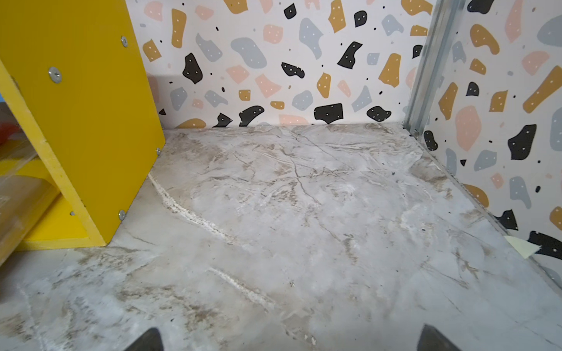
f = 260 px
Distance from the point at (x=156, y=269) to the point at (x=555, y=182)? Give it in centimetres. about 41.6 cm
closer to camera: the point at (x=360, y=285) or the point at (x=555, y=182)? the point at (x=360, y=285)
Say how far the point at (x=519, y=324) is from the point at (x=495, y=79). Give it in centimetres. about 29.8 cm
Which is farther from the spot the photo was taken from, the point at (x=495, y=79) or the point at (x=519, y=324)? the point at (x=495, y=79)
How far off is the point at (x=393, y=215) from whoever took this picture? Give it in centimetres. about 28.0 cm
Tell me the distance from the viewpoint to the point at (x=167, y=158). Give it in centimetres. about 37.6 cm
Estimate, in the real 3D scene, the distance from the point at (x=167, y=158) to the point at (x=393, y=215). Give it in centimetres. about 30.8 cm
